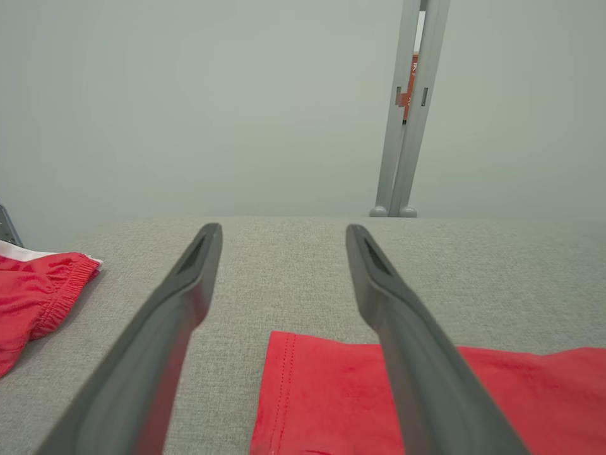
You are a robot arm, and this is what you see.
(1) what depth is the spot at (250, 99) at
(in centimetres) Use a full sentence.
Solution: Measured from the camera, the spot at (250, 99) is 60.6 cm away.
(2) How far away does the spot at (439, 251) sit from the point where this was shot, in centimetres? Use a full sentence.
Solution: The estimated depth of the spot at (439, 251) from the camera is 34.7 cm.
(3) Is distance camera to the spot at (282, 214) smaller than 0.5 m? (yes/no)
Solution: No
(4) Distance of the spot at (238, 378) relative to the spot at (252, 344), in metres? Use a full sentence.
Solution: The distance of the spot at (252, 344) from the spot at (238, 378) is about 0.029 m.
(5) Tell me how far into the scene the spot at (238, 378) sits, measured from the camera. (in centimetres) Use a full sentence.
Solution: In this image, the depth of the spot at (238, 378) is roughly 20.8 cm.
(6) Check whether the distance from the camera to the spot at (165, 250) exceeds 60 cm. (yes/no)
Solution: No
